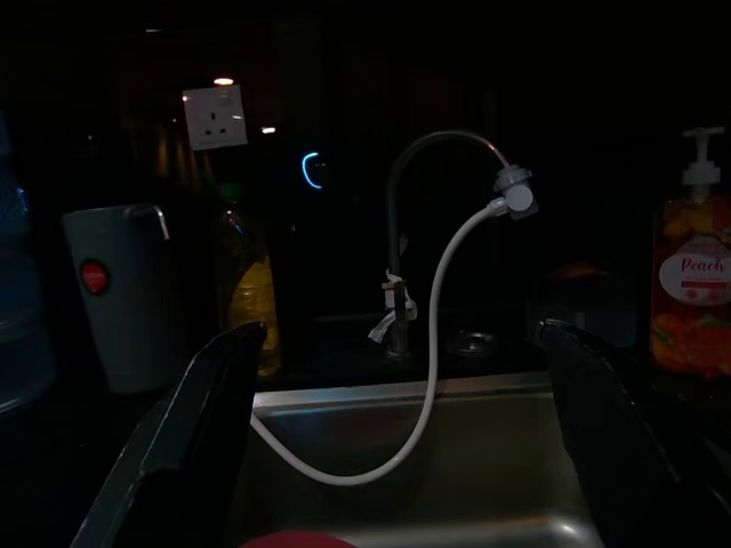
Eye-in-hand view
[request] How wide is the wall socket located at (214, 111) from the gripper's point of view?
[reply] 7.9 centimeters or so.
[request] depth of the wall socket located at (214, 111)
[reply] Close to 63.4 centimeters.
